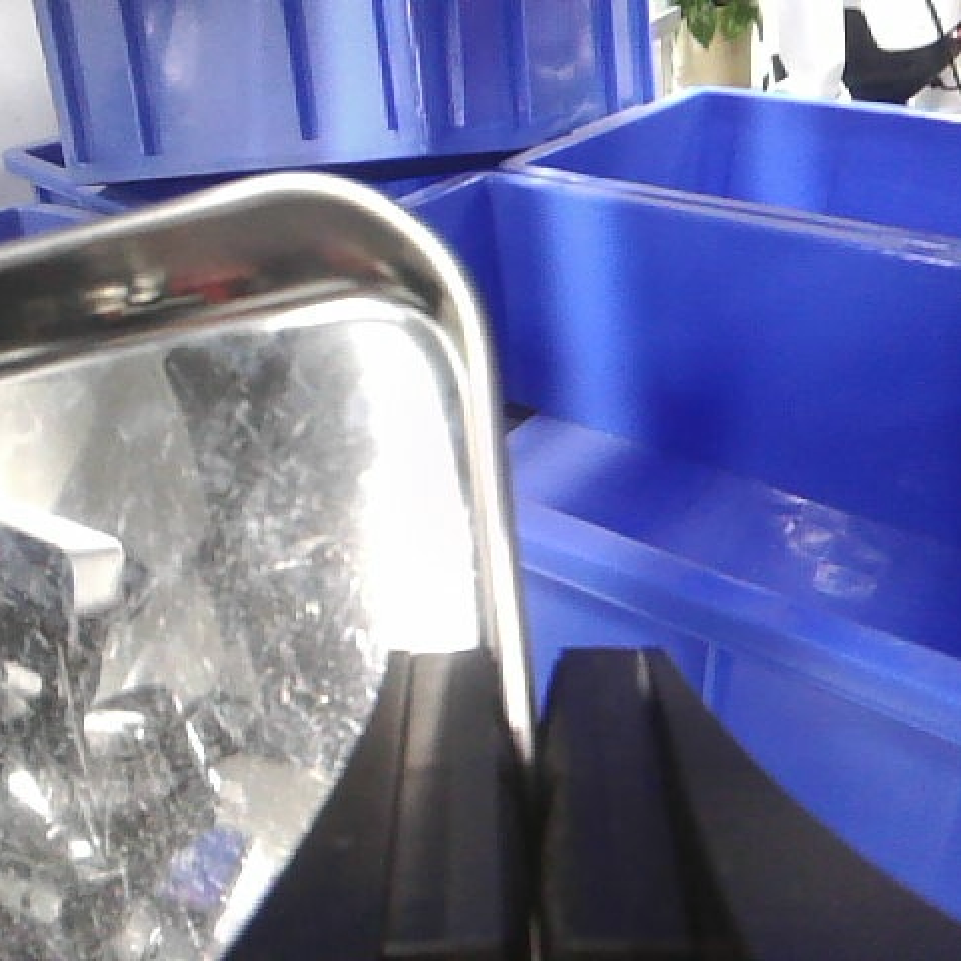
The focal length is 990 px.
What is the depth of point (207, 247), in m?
0.17
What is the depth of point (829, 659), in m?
0.29
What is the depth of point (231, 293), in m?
0.17
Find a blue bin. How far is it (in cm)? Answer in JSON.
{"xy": [191, 89], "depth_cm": 67.3}
